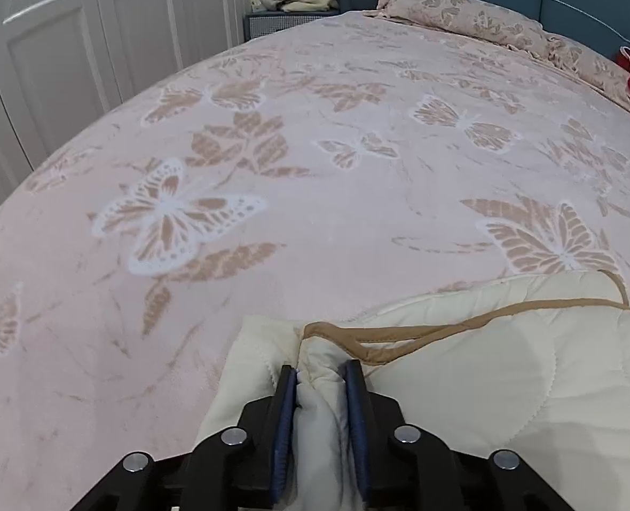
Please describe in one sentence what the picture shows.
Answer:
A black two-jawed gripper pinches a cream quilted fabric with brown edging over a bed covered in a pale pink sheet patterned with butterflies and leaves.
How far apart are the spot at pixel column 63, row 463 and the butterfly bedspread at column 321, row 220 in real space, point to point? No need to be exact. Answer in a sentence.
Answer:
It comes to 8 inches.
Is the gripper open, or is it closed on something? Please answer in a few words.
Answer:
Closed on bunched fabric.
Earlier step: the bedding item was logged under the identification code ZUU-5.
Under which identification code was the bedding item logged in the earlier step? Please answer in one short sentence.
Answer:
The bedding item was logged under the code ZUU-5.
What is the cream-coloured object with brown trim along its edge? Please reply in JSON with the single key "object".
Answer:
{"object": "quilted fabric"}
